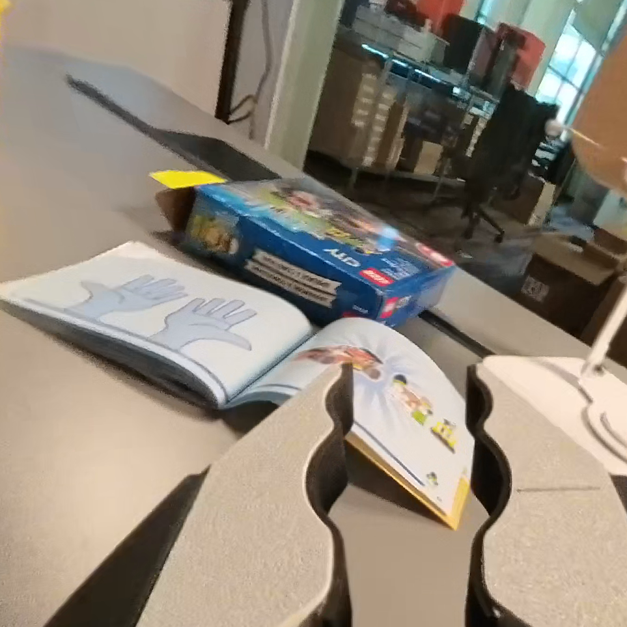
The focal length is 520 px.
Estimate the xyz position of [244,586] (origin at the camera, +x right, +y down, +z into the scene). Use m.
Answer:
(-0.009, 0.039, 0.071)

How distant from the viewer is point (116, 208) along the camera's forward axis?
0.450 meters

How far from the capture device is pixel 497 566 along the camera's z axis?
0.220ft

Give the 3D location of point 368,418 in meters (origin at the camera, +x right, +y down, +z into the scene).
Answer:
(0.028, 0.052, 0.243)

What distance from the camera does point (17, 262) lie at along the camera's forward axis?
1.108 ft

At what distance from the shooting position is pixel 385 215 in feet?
11.991

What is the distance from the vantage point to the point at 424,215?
13.102 ft

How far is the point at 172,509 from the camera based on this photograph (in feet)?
0.291

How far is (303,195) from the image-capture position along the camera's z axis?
0.459m

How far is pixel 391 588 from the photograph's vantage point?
18.7 cm

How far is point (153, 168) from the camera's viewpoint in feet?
1.842

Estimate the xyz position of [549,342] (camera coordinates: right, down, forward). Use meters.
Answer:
(0.231, 0.030, 0.476)
